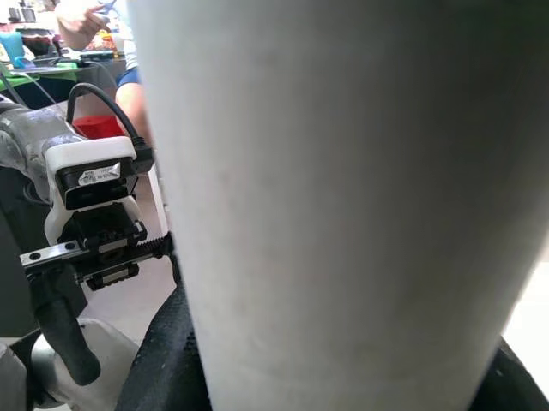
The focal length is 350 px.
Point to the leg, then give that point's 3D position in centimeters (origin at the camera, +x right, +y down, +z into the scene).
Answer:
[344, 213], at (0.9, 0.1, 4.5)

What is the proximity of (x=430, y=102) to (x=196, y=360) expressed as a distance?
5.7 cm

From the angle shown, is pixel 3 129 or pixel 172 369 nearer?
pixel 172 369

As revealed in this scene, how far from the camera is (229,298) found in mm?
55

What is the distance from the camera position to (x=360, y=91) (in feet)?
0.13

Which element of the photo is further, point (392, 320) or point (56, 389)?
point (56, 389)

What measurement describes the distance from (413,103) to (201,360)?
0.06 metres

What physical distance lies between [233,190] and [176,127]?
0.041 ft

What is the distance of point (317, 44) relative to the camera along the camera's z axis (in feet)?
0.13

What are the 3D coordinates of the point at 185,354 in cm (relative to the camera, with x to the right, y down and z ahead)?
(-1.6, 2.8, 6.3)

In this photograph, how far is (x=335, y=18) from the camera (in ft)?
0.13

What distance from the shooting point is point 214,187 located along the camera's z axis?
4.9cm

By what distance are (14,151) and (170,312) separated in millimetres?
288

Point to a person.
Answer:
(85, 17)

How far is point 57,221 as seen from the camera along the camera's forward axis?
232 millimetres

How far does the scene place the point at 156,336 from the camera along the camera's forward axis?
0.215ft

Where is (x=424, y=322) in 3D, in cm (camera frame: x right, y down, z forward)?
(2.2, 1.8, 5.2)

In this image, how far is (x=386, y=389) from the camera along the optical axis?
0.188 ft

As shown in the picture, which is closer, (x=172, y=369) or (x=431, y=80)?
(x=431, y=80)
